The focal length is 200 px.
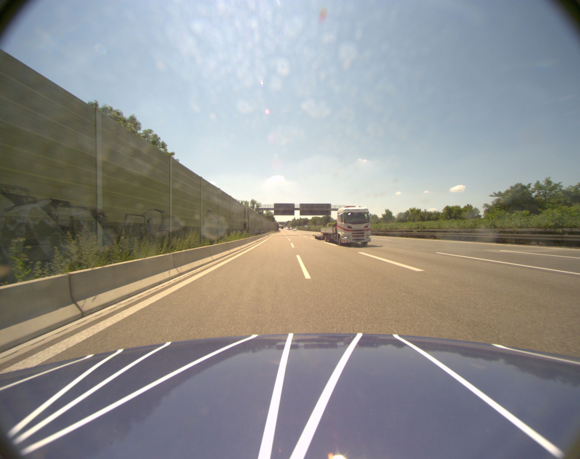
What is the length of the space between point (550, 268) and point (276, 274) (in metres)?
9.83

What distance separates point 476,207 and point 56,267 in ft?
193

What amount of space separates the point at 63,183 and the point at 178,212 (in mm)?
5910

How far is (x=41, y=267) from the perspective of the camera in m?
5.04

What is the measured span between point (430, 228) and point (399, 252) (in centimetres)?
1491

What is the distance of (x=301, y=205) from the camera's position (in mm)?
60089

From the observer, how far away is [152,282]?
608 cm

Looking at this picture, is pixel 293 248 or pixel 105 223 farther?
pixel 293 248

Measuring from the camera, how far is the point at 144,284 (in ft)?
18.8

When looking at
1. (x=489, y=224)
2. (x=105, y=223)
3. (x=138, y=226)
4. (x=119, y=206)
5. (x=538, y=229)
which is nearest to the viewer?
(x=105, y=223)

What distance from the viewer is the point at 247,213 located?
3233 cm

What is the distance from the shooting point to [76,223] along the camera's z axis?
5873 millimetres

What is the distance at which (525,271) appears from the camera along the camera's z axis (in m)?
7.06

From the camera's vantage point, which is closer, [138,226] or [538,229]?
[138,226]

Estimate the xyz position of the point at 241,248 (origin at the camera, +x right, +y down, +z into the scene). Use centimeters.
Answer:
(-441, 144, 1804)

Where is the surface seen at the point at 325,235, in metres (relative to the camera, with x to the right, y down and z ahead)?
(4.27, 0.42, 24.94)

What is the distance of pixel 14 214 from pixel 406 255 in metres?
14.7

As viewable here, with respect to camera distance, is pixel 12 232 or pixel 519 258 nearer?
pixel 12 232

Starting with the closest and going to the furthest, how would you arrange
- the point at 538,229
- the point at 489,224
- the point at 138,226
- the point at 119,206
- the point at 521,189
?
1. the point at 119,206
2. the point at 138,226
3. the point at 538,229
4. the point at 489,224
5. the point at 521,189

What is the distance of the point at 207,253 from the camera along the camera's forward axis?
10.6 metres

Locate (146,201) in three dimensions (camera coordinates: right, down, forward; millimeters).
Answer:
(-6255, -1321, 8797)

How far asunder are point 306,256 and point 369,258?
141 inches

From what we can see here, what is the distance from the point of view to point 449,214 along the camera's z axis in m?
47.1
